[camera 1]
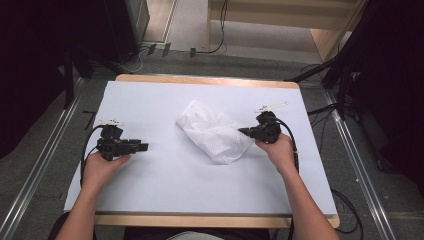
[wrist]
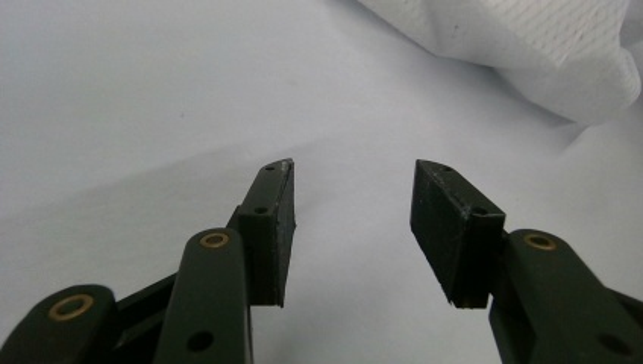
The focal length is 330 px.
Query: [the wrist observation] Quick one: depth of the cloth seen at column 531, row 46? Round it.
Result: 20 cm.
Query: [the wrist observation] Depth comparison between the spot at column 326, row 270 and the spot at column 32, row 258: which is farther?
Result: The spot at column 326, row 270.
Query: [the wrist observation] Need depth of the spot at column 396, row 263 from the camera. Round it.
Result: 15 cm.
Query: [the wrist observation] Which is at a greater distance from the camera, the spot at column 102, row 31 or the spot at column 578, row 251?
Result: The spot at column 578, row 251.
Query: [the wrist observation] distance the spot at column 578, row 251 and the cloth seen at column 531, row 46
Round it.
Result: 13 cm.
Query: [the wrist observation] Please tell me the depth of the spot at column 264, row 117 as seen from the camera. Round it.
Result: 15 cm.
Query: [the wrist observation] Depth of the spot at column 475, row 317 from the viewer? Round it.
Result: 16 cm.
